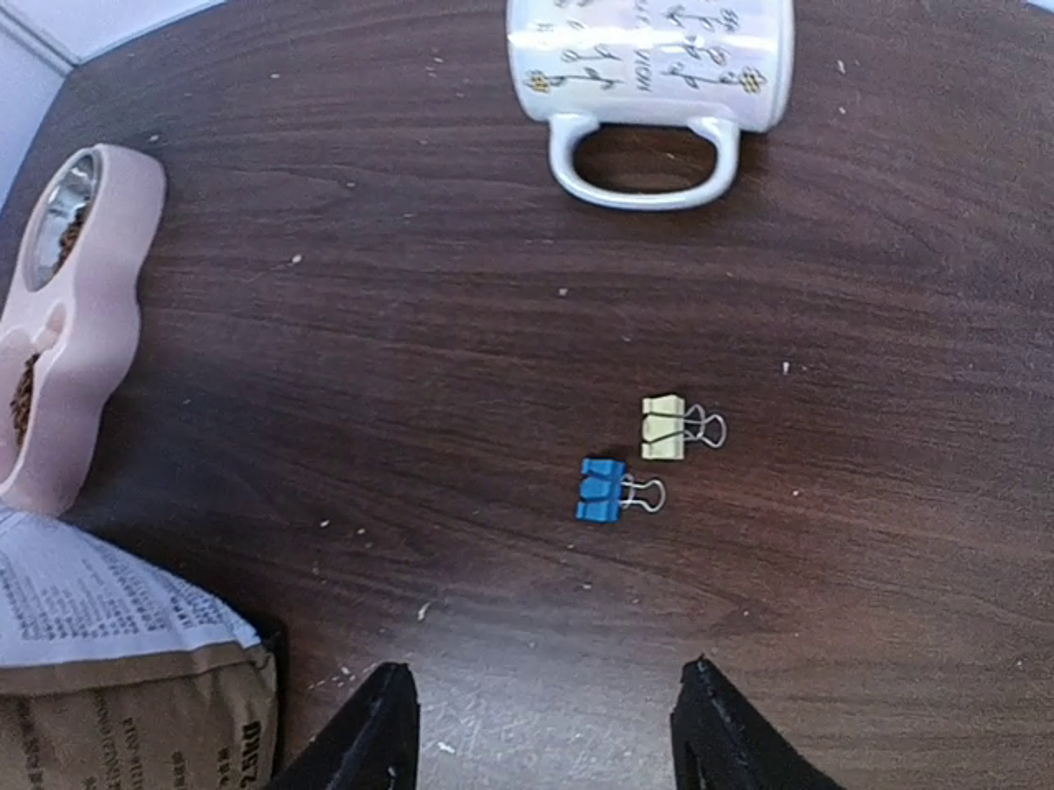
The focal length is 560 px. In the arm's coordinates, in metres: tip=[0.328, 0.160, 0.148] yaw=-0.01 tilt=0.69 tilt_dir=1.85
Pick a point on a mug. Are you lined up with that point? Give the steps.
Mug: pixel (704, 66)
Where the gripper would land if it went straight down: (619, 598)
Gap right in the image ≈ 0.055 m
Gap up in the image ≈ 0.204 m
Image right, in the arm's axes = (cos(yaw), sin(yaw)) = (cos(-0.01), sin(-0.01)) = (1.000, -0.010)
Image up, in the arm's axes = (-sin(yaw), cos(yaw)) = (0.010, 1.000)
Move = gap right · image right + gap up · image up = 0.055 · (1.000, -0.010) + 0.204 · (0.010, 1.000) = (0.057, 0.203) m
Goal = tip + move = (0.328, 0.160) + (0.057, 0.203) = (0.385, 0.363) m
Length of the move = √(0.057² + 0.203²) = 0.211 m
Lined up (within 0.02 m)? 0.211 ≥ 0.02, so no
